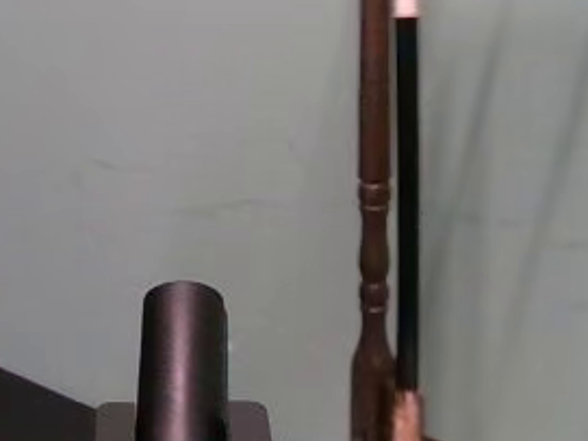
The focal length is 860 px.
What is the distance between the camera and the spot at 554,287? -> The spot at 554,287 sits about 417 mm away.
Looking at this photo, what's the depth of the spot at 489,246? -> It's roughly 431 mm from the lens.
Tell me how far into the scene the spot at 270,48 sits, measured from the camera. -> That's 487 mm.
Judge whether the spot at 118,224 lies more than 300 mm away from the camera. -> Yep.
Please tell me the depth of the spot at 322,31 as seen from the camera. -> 464 mm, roughly.
Does the spot at 109,103 or the spot at 489,429 sit farther from the camera? -> The spot at 109,103, it's more distant.
